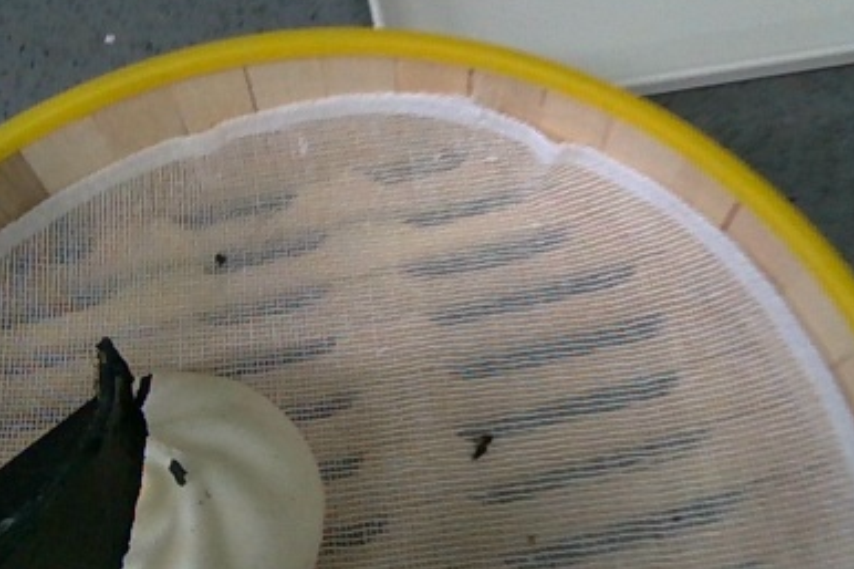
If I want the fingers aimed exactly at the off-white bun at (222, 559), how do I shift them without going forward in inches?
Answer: The offset is 1.6 inches left and 2.0 inches down.
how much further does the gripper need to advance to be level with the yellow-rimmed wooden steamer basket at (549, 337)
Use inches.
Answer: 3.4 inches in the pointing direction.
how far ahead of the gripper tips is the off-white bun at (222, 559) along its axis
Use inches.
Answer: Something like 0.9 inches.
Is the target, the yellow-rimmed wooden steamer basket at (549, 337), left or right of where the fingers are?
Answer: For the yellow-rimmed wooden steamer basket at (549, 337), it's right.
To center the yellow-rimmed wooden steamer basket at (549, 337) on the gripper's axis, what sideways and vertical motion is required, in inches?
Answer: To center the yellow-rimmed wooden steamer basket at (549, 337) on the tool axis, the gripper moves 0.8 inches right and 2.1 inches down.
